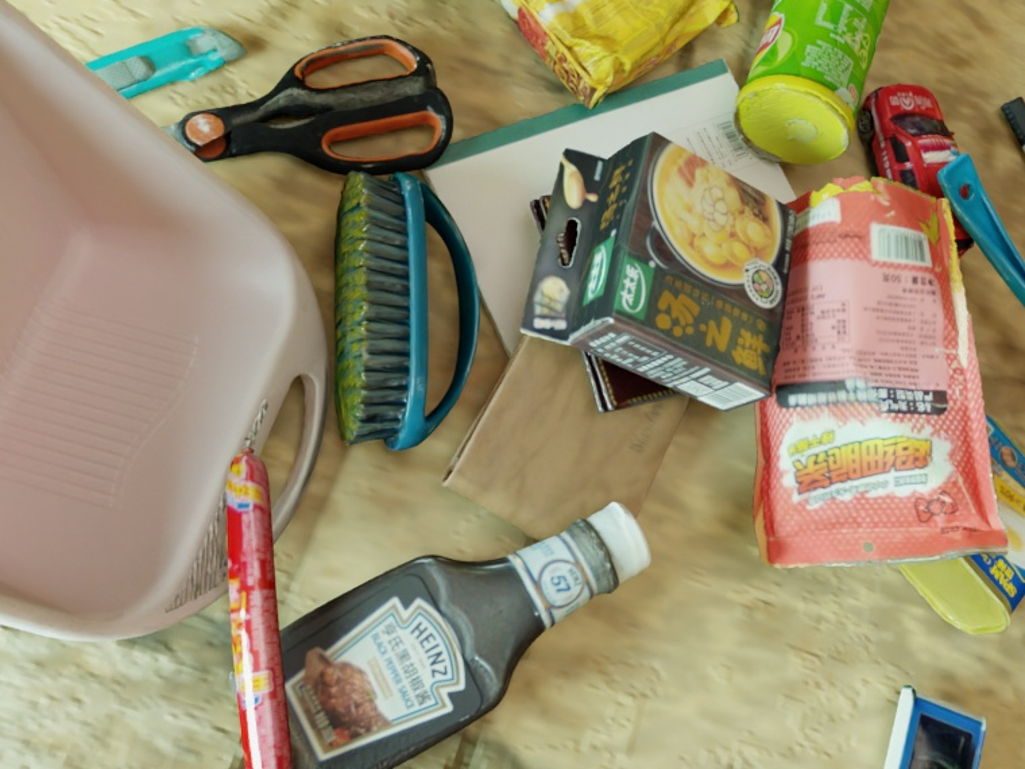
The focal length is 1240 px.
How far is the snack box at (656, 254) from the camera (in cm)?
64.3
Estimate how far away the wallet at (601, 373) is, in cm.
66.7
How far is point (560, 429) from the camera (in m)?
0.631
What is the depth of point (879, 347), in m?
0.631
